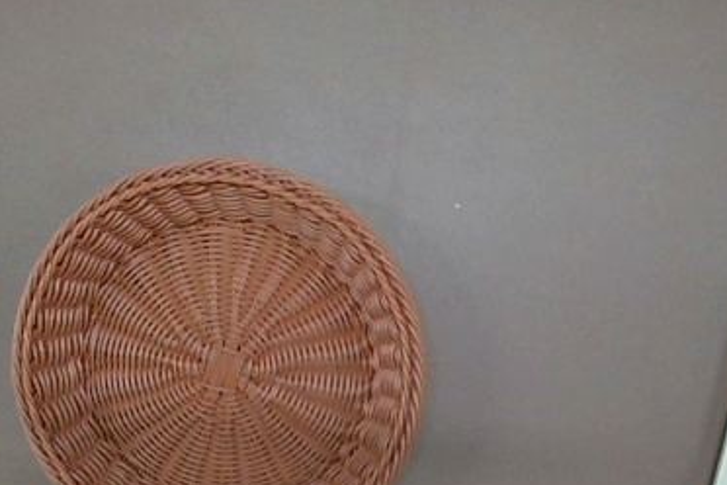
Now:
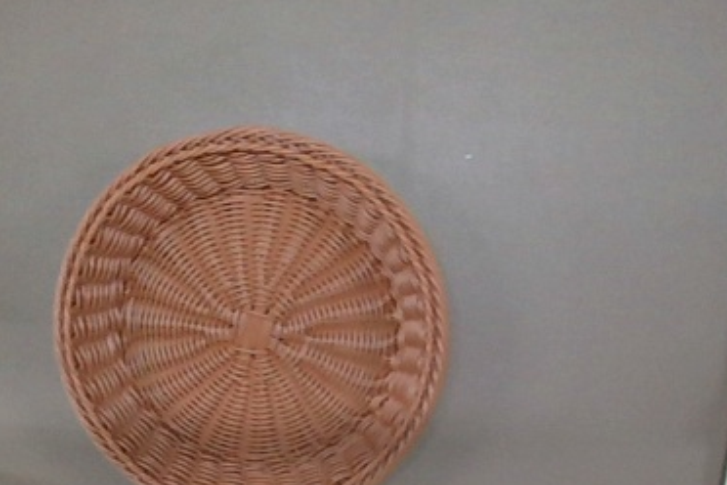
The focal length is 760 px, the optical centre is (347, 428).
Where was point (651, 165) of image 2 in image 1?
[642, 229]
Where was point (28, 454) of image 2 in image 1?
out of view
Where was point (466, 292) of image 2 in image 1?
[445, 343]
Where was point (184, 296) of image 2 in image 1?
[153, 325]
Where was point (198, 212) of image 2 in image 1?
[174, 240]
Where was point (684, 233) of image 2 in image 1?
[671, 300]
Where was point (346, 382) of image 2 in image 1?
[316, 427]
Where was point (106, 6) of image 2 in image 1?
[93, 21]
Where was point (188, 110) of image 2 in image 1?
[171, 134]
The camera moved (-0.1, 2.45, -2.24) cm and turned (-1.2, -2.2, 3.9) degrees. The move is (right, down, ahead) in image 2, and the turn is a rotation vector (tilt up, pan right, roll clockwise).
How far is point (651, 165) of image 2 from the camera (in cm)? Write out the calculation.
Same point in image 1: (642, 229)
Lens distortion: small
With the camera's turn undone = (642, 229) rotated by (1.2, 2.2, -3.9) degrees = (663, 188)
Shift in y = 188 − 165 = 23 px
Pixels from centre = 188 − 428 = -240 px
Depth = (focal length × move down − pixels from centre × move ahead) / shift = (760 × 2.45 − (-240) × (-2.24)) / 23 = (1862 − 537.6) / 23 = 1324.4 / 23 = 57.6 cm
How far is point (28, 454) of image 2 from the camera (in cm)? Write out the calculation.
Same point in image 1: out of view, so can't triangulate
Depth by eye ≈ 64.1 cm
